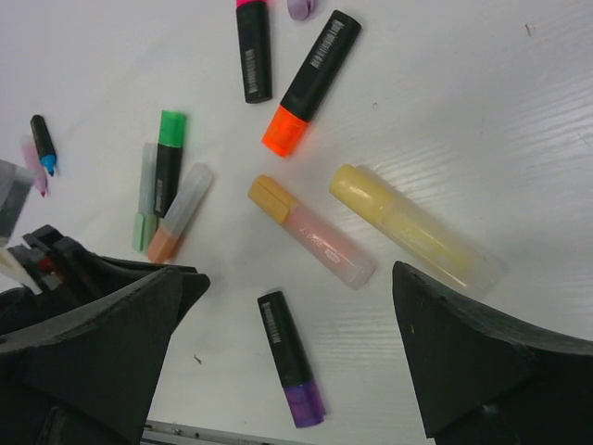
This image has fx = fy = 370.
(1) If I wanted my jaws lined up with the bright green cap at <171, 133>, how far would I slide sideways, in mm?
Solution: 112 millimeters to the left or so.
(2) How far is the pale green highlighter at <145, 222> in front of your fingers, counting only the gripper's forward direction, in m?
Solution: Approx. 0.165 meters.
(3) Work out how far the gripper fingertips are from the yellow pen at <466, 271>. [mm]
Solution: roughly 115 millimeters
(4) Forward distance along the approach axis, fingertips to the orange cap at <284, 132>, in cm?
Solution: Looks like 14.0 centimeters.
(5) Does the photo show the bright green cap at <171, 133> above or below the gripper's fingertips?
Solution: In the photo, the bright green cap at <171, 133> is above the gripper's fingertips.
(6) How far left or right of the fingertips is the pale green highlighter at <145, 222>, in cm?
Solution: About 15.3 centimeters to the left, I think.
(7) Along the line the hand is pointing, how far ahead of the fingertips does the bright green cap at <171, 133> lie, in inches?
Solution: 8.0 inches along the approach axis.
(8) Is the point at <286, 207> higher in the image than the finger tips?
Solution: Yes.
